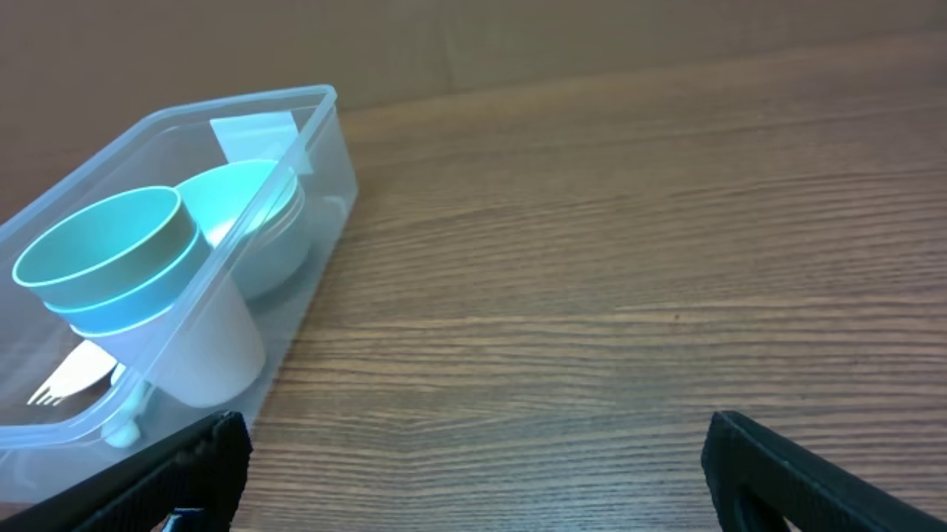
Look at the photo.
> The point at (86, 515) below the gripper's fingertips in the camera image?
Yes.
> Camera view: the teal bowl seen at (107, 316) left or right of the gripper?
Left!
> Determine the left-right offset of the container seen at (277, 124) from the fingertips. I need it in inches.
6.8 in to the left or so.
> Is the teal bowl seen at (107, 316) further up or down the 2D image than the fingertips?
The teal bowl seen at (107, 316) is further up in the 2D image.
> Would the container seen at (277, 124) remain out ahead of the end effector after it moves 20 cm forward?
yes
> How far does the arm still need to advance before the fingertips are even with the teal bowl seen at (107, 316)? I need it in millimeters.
119 mm or so.
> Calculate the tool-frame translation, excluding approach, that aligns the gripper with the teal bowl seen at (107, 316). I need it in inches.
Move 6.7 in to the left and 1.7 in down.
